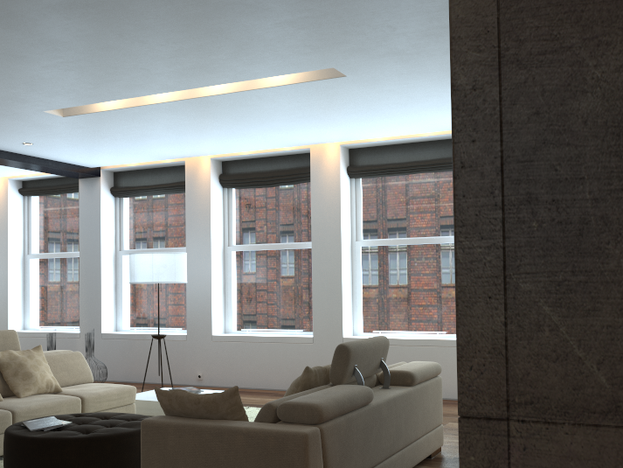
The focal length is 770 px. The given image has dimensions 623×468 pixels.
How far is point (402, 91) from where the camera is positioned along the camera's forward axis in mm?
6894

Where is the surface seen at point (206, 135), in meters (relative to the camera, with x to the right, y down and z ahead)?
(-1.17, -1.10, 8.65)

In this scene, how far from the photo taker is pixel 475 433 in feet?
5.28

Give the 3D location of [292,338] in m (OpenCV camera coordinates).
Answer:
(-0.24, 1.30, 9.57)

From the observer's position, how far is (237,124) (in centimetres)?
813

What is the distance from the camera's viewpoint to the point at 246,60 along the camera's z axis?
5.85m

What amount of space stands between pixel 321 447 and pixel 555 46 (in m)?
2.77

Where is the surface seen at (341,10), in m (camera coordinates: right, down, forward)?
(0.18, -1.38, 4.84)

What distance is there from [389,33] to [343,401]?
2545 millimetres

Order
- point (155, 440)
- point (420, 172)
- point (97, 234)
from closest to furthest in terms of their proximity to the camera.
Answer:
point (155, 440)
point (420, 172)
point (97, 234)

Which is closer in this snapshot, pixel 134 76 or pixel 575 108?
pixel 575 108

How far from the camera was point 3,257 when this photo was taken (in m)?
11.6

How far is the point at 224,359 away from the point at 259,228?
5.81ft

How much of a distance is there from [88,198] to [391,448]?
7.40m

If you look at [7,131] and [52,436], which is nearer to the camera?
[52,436]

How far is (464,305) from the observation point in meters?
1.63

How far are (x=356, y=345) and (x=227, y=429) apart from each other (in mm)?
1239

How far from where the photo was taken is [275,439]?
3.81 m

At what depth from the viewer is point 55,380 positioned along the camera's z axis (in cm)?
677

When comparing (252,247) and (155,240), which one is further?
(155,240)

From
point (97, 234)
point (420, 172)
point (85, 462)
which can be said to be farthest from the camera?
point (97, 234)

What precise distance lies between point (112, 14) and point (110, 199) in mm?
6600

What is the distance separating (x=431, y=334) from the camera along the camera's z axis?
918cm
